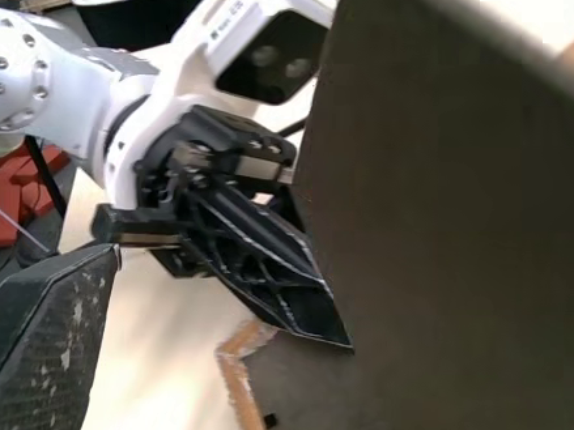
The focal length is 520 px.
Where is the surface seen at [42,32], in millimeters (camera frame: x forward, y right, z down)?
(223, -109, -82)

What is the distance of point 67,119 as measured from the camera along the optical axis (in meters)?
0.222

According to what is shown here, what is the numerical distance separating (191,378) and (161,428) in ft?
0.084

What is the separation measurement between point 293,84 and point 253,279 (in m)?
0.078

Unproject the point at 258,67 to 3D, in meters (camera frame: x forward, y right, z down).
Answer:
(0.174, -0.010, -0.050)

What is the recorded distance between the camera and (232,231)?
155 millimetres

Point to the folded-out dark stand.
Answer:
[467,250]

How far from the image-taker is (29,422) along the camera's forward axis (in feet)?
0.206

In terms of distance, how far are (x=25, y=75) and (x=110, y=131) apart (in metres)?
0.044

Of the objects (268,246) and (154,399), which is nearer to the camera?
(268,246)

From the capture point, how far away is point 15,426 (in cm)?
6.0

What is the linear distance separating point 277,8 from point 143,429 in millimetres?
181

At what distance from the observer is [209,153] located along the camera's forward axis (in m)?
0.172

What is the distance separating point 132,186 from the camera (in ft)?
0.614

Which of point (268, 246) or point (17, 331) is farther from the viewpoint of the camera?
point (268, 246)

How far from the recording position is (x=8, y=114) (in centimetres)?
22.0

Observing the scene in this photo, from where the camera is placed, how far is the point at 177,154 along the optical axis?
0.172 metres
